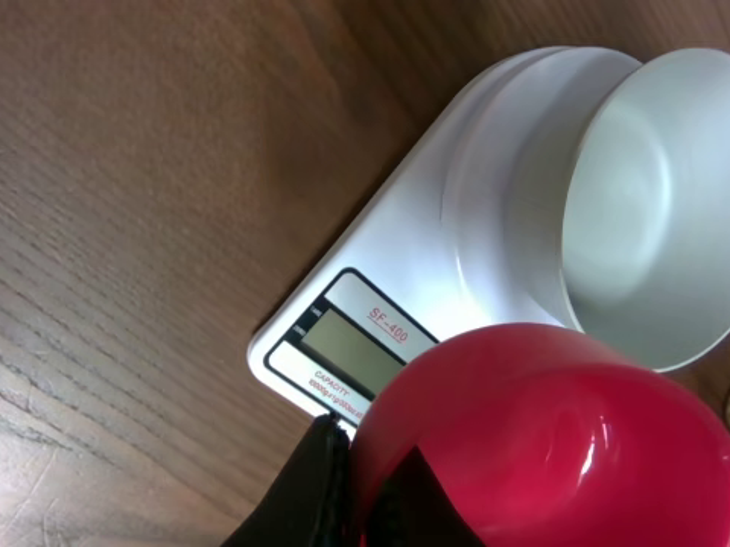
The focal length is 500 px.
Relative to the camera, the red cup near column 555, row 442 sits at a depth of 0.10 metres.
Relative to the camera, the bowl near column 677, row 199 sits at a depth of 0.23 metres.
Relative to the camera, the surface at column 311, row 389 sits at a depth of 0.21 metres.
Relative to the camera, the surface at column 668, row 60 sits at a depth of 0.16 metres.
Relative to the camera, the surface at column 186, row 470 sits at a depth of 0.22 metres.
